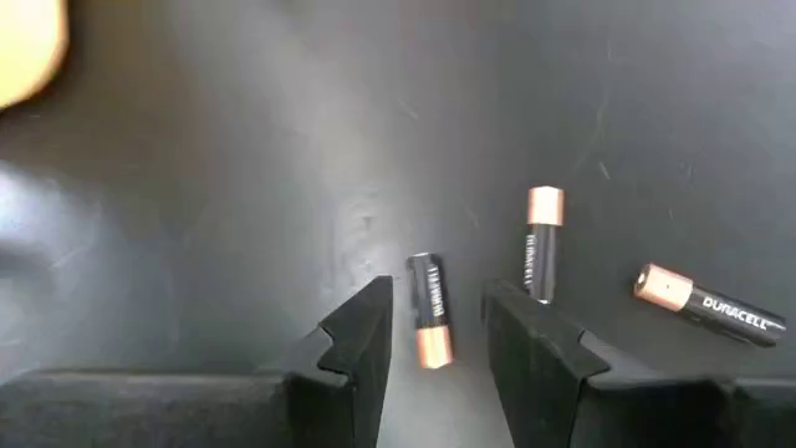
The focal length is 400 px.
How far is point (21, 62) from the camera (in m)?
0.263
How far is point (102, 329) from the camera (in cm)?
24.4
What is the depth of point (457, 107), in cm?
20.3
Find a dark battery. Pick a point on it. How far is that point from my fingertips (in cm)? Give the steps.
Where the fingertips would meet: at (439, 298), depth: about 11.0 cm
Dark battery: at (736, 319), depth: about 14.9 cm
Ahead = object depth - fingertip depth = 14.9 - 11.0 = 3.9 cm
Right of the fingertips: about 11.6 cm
Down from the fingertips: about 1.5 cm
Total distance = sqrt(ahead^2 + right^2 + down^2) = sqrt(3.9^2 + 11.6^2 + 1.5^2) = 12.3 cm
